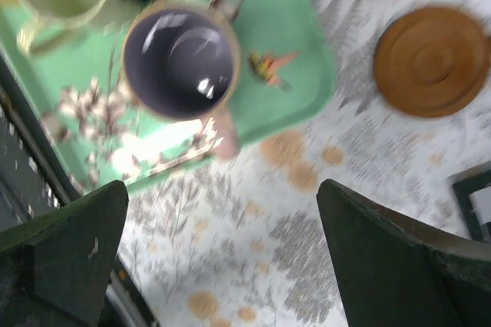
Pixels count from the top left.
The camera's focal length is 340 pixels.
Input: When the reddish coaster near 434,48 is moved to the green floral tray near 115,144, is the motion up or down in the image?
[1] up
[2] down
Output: 2
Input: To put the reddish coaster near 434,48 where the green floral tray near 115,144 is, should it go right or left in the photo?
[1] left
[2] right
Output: 1
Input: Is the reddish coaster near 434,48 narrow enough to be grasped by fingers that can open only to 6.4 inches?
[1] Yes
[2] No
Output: 1
